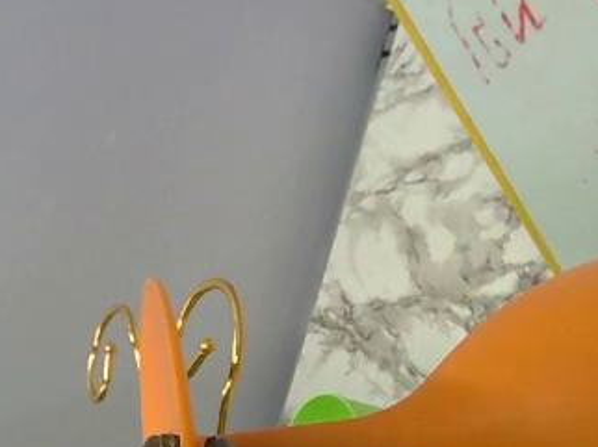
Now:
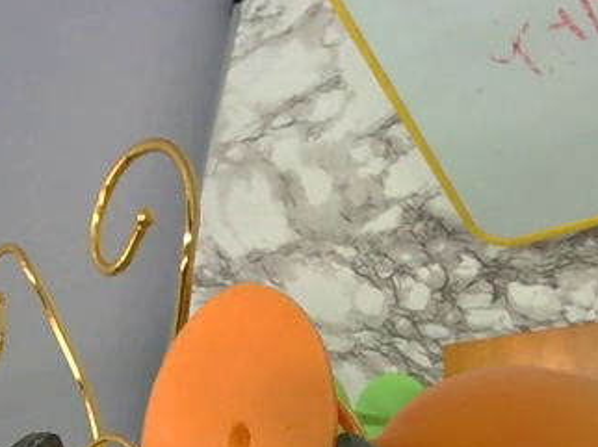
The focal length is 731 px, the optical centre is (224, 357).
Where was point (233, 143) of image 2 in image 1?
[367, 193]
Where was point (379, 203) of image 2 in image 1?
[497, 267]
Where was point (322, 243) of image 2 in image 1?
[439, 300]
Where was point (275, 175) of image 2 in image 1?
[403, 229]
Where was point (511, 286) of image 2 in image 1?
out of view
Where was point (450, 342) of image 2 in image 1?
hidden
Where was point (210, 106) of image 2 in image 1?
[351, 154]
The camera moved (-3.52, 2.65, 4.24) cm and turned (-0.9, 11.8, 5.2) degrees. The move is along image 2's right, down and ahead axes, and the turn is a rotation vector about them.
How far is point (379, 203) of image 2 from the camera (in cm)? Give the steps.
Match in image 1: (497, 267)
Lens distortion: small
Without the rotation = (497, 267) rotated by (0.9, -11.8, -5.2) degrees = (327, 244)
Parallax in x = 327 - 379 = -52 px
Pixels from centre = 327 - 224 = 103 px
Depth = (focal length * move right - pixels from centre * move ahead) / parallax = (731 * (-3.52) - 103 * 4.24) / (-52) = (-2573.12 - 436.72) / (-52) = -3009.84 / (-52) = 57.9 cm
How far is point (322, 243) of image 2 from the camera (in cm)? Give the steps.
Match in image 1: (439, 300)
Lens distortion: small
Without the rotation = (439, 300) rotated by (0.9, -11.8, -5.2) degrees = (277, 279)
Parallax in x = 277 - 322 = -45 px
Pixels from centre = 277 - 224 = 53 px
Depth = (focal length * move right - pixels from centre * move ahead) / parallax = (731 * (-3.52) - 53 * 4.24) / (-45) = (-2573.12 - 224.72) / (-45) = -2797.84 / (-45) = 62.2 cm
